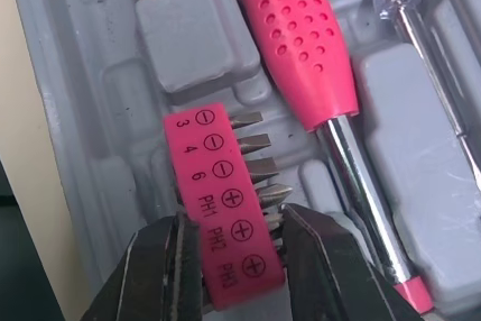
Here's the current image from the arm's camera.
End to end, the pink bit strip at pixel (223, 191) spans about two inches.
The distance between the camera and the pink bit strip at pixel (223, 191) comes out to four inches.
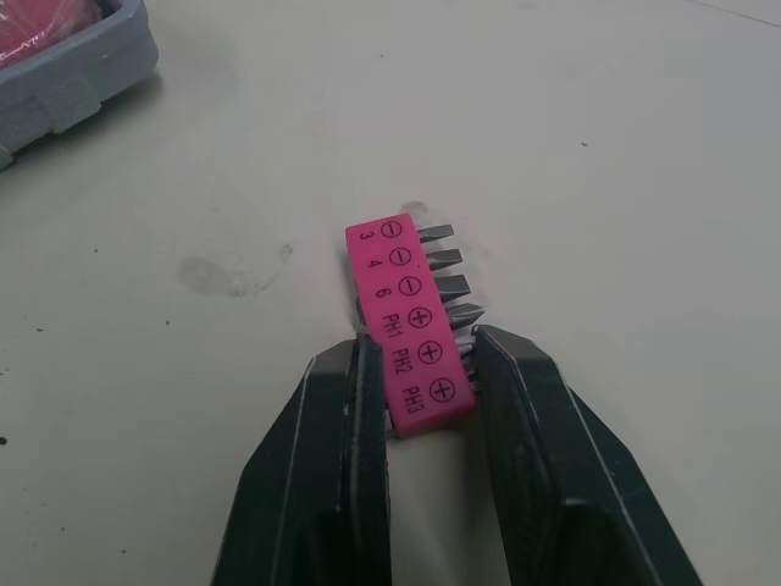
End to end, the bit holder at pixel (395, 282) spans about two inches.
The distance between the camera and the bit holder at pixel (395, 282) comes out to four inches.
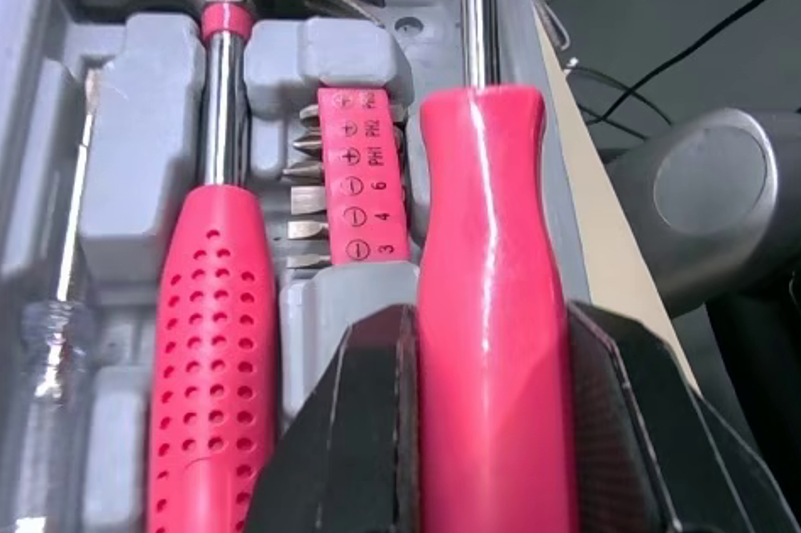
The distance between the camera and the bit holder at pixel (354, 175) comes out to five inches.
